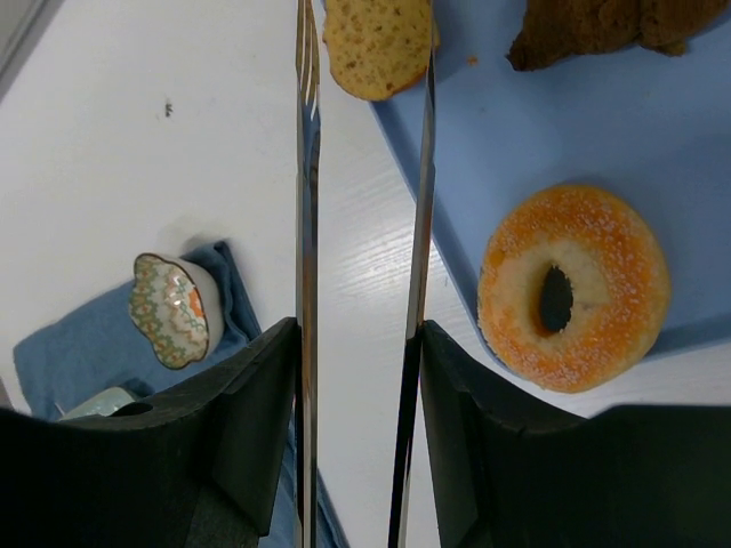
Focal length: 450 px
As for the spot at (161, 351) and the spot at (441, 35), the farther away is the spot at (161, 351).
The spot at (17, 353) sits deeper in the scene than the spot at (665, 175), by 39.8 centimetres.
Weighing the spot at (387, 195) against the spot at (113, 40) for camera distance, the nearer is the spot at (387, 195).
